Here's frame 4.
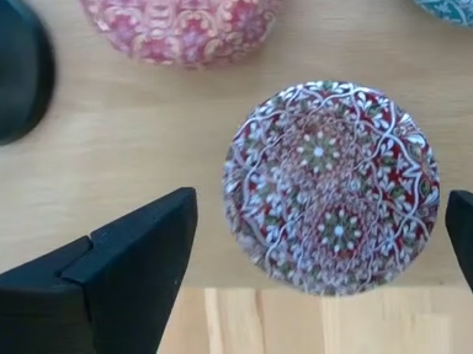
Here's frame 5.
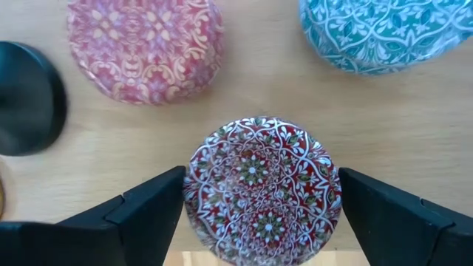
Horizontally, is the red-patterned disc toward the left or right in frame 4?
right
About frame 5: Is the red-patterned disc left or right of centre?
left
